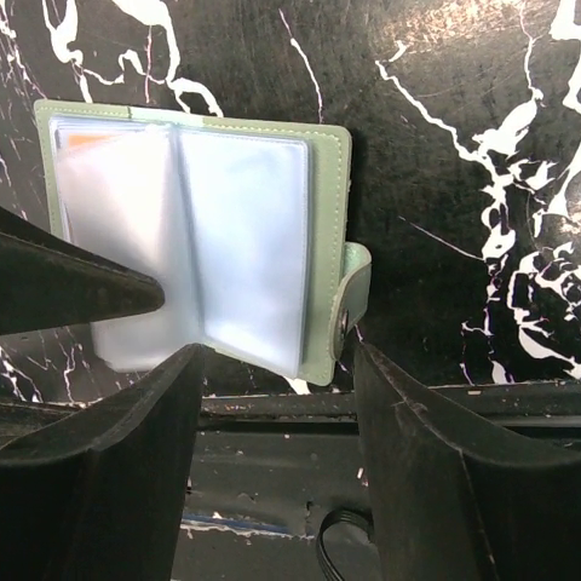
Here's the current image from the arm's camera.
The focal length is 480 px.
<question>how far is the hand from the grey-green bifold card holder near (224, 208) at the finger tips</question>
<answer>approx 68 mm</answer>
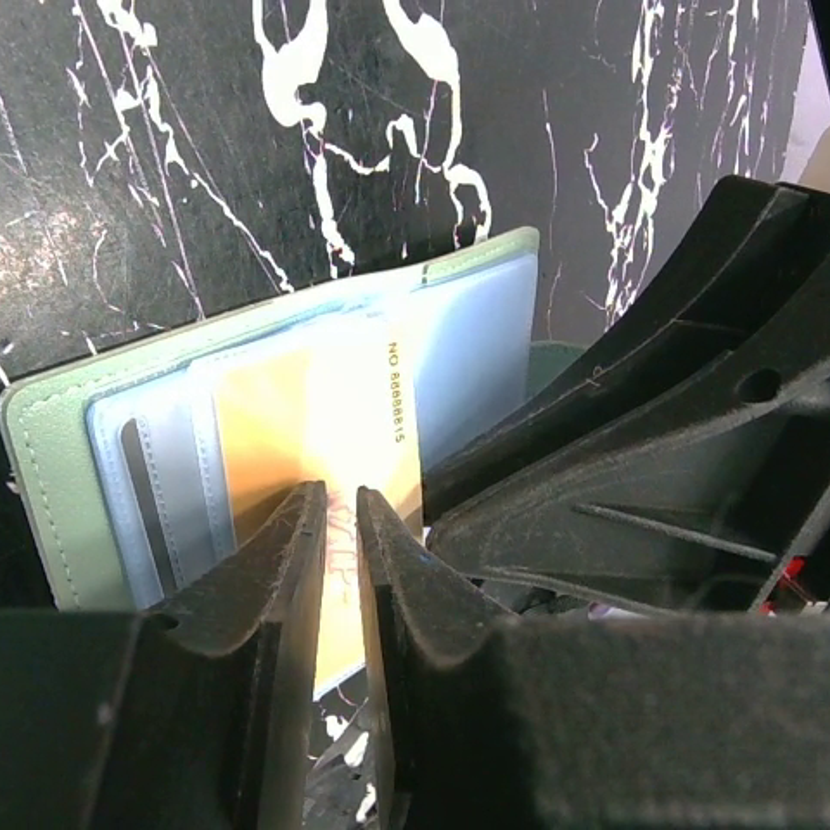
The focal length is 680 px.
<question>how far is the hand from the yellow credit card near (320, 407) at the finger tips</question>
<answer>approx 22 mm</answer>
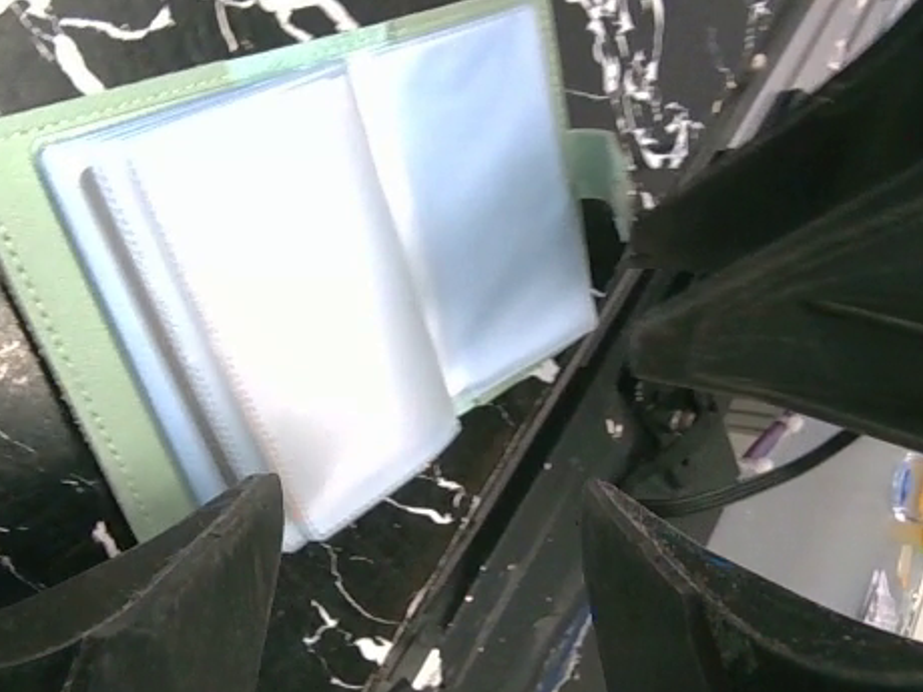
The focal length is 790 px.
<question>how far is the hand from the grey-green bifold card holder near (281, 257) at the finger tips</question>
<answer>approx 62 mm</answer>
